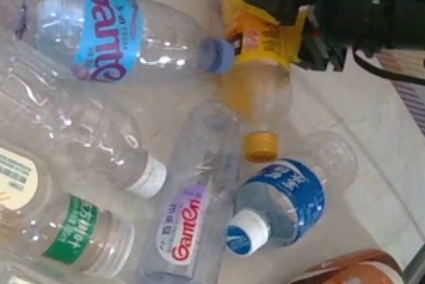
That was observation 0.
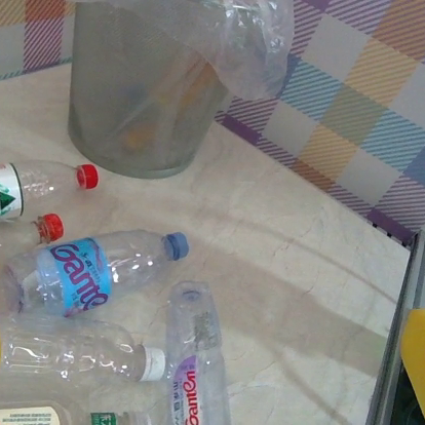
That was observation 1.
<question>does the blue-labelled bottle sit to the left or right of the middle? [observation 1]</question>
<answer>Left.</answer>
